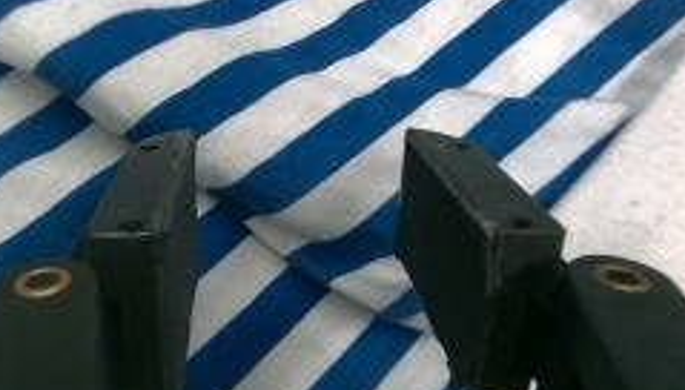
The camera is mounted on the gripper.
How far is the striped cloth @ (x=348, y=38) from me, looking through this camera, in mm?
roughly 149 millimetres

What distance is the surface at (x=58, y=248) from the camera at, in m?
roughly 0.109 metres

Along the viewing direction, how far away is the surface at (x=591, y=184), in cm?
roughly 14.9 centimetres

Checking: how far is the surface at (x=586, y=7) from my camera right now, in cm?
roughly 17.0 centimetres

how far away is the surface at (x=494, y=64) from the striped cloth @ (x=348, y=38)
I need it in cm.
roughly 3.6 centimetres

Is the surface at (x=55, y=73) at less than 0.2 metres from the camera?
yes

